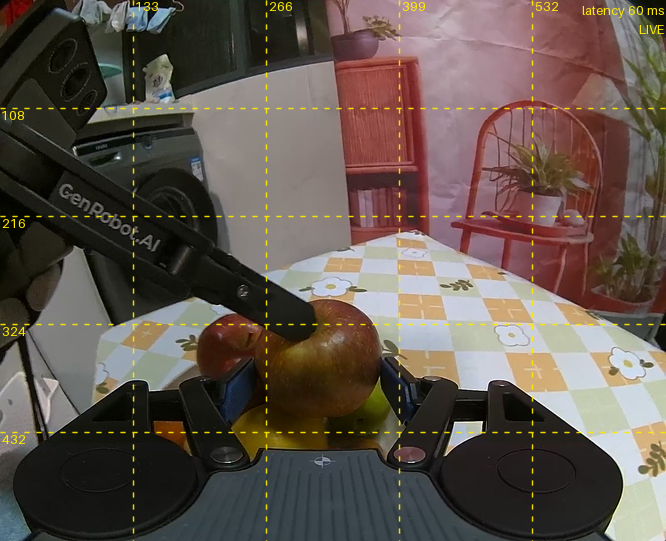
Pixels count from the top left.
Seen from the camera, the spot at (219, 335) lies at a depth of 19 cm.
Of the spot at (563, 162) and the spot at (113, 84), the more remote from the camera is the spot at (113, 84).
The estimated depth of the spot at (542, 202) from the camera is 64 cm.
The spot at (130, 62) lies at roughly 110 cm from the camera.
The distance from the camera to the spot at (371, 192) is 77 cm.
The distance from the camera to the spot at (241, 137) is 109 cm.
